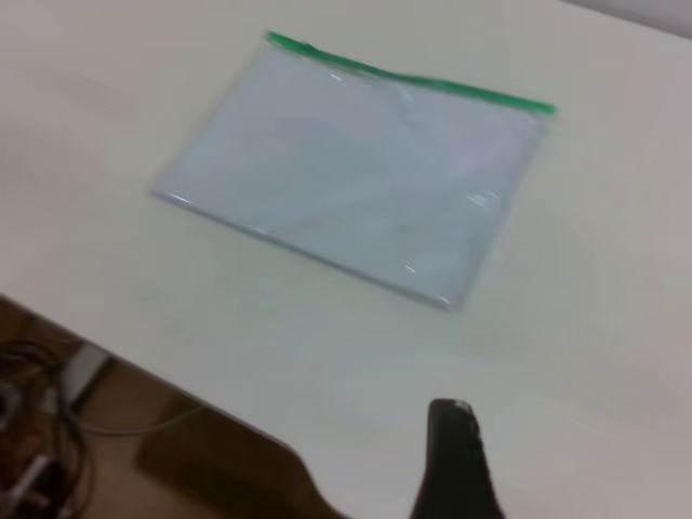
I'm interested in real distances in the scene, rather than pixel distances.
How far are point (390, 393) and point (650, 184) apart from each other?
1.000 feet

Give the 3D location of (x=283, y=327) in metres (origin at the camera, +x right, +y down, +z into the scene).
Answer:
(-0.047, 0.052, 0.551)

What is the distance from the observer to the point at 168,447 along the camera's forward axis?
4.401 ft

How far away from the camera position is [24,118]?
681 mm

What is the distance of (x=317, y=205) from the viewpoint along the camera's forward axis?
23.92 inches

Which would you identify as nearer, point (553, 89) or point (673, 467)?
point (673, 467)

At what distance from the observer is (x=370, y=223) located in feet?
1.951

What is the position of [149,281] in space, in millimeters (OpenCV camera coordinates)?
(-167, 15, 580)

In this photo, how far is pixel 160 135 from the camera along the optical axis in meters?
0.660

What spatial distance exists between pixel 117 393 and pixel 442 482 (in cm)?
141.6

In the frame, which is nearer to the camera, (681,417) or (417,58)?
(681,417)

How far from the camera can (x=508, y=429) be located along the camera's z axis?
1.639 ft

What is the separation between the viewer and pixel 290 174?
24.70 inches

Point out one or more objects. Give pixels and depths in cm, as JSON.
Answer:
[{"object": "bag", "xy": [346, 174], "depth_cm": 62.3}, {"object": "zipper", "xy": [415, 80], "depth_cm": 67.4}]

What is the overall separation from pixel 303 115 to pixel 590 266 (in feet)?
1.013

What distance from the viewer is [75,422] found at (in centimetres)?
137.9

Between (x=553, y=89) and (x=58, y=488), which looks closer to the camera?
(x=553, y=89)

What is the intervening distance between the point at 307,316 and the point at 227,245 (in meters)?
0.103
